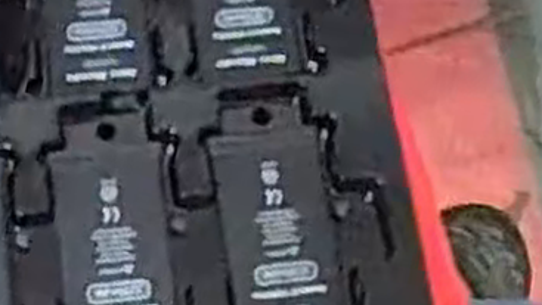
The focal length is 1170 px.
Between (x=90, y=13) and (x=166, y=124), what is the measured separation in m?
0.056

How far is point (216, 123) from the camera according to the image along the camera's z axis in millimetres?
459

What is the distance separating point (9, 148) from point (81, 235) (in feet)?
0.145

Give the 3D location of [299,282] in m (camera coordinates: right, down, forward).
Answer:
(0.010, 0.048, 0.441)

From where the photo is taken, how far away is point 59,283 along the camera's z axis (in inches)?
17.02

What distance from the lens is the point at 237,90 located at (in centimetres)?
46.6

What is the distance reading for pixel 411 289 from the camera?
0.445m

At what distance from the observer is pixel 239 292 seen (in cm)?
43.7

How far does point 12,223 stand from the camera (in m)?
0.439

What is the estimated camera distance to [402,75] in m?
1.034

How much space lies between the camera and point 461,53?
41.64 inches

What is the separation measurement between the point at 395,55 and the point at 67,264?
25.43 inches

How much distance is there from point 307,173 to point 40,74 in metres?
0.112

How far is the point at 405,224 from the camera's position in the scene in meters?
0.453

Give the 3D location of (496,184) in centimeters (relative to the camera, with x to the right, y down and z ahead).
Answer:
(19.4, 2.8, 103.0)

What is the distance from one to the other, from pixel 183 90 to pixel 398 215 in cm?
9.6

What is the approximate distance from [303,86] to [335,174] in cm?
3.9

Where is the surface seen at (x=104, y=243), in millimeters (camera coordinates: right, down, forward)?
(-62, 34, 439)
